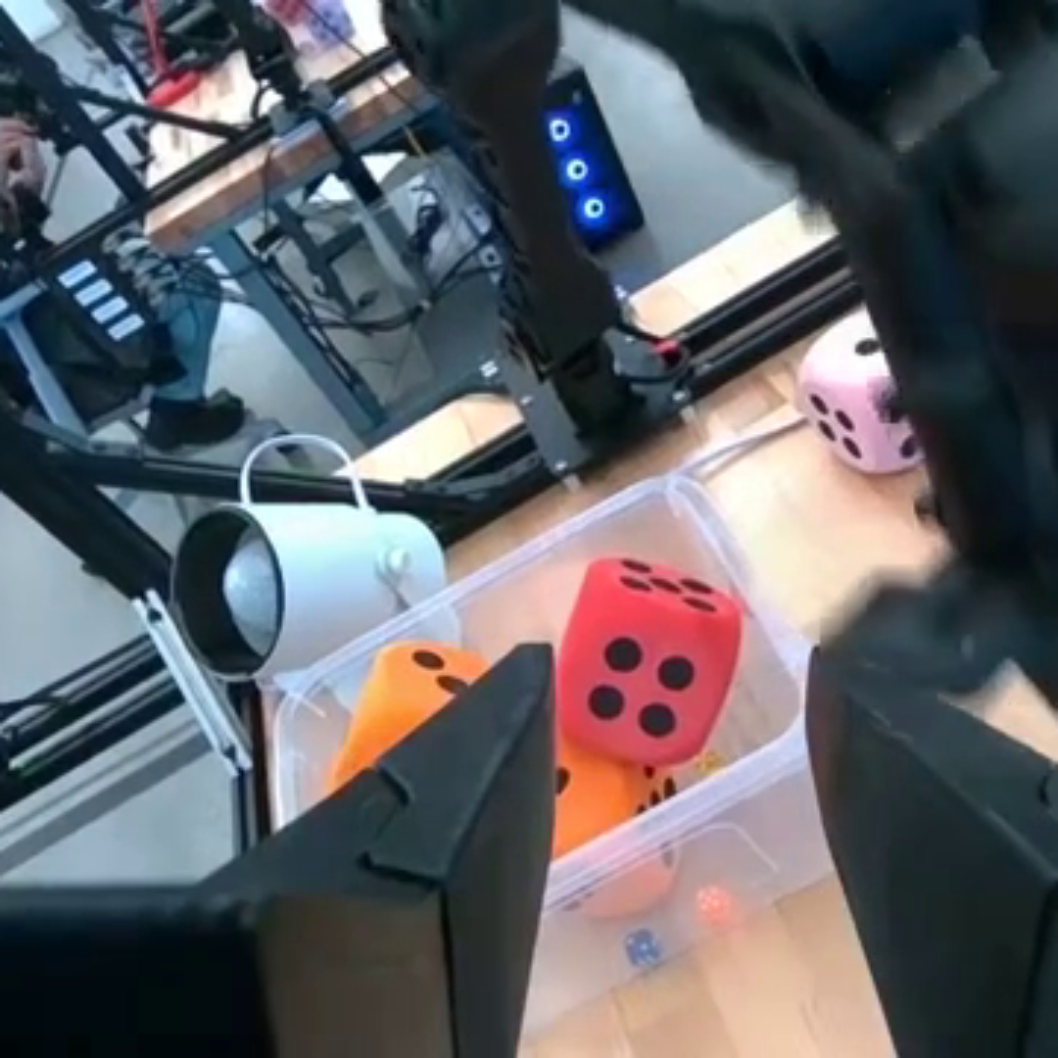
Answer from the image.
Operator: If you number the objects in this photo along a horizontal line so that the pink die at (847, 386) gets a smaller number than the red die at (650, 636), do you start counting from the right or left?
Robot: right
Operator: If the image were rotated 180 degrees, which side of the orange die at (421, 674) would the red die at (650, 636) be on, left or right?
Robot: left
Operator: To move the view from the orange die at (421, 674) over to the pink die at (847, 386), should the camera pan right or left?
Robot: right
